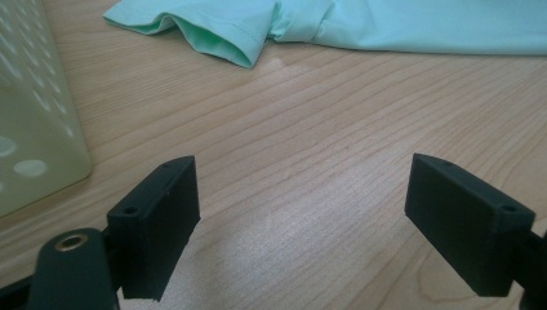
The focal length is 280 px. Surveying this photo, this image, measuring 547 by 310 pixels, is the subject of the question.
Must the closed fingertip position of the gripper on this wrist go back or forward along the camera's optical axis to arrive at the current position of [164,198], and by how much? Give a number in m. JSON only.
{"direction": "back", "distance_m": 0.041}

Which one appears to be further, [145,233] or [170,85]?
[170,85]

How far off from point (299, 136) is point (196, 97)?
6.3 cm

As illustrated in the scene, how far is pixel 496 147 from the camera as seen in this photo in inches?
5.53

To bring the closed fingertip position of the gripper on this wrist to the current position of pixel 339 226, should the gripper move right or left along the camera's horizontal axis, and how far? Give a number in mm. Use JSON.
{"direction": "right", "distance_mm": 18}

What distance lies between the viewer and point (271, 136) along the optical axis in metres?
0.144

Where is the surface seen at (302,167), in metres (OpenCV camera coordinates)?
(0.014, 0.006, 0.134)

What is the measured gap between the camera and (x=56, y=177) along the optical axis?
117 millimetres

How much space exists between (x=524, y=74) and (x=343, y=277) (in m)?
0.171

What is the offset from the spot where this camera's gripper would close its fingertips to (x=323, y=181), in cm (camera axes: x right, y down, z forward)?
(1.3, 0.5, 1.6)

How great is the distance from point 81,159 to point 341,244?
0.116 metres

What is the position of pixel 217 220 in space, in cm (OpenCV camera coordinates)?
(-2.4, 2.8, 11.9)

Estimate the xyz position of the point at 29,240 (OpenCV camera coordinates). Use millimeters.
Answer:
(-100, 35, 114)

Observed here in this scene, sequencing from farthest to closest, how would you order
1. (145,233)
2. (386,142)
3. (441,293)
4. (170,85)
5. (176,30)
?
(176,30), (170,85), (386,142), (441,293), (145,233)

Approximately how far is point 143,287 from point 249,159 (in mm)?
77

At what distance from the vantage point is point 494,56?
179 millimetres

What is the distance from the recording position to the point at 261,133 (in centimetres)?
14.5

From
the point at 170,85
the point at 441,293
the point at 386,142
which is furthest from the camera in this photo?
the point at 170,85

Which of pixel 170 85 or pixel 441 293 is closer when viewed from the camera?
pixel 441 293

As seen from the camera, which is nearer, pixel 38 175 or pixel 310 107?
pixel 38 175

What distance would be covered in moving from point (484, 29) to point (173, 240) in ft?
0.762

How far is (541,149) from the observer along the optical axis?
0.461 ft

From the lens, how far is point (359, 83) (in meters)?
0.165

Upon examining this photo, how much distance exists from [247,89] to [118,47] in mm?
95

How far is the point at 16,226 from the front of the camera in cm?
11.7

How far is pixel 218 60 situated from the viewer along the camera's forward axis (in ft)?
0.578

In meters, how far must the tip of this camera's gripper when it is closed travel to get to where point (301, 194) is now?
0.017
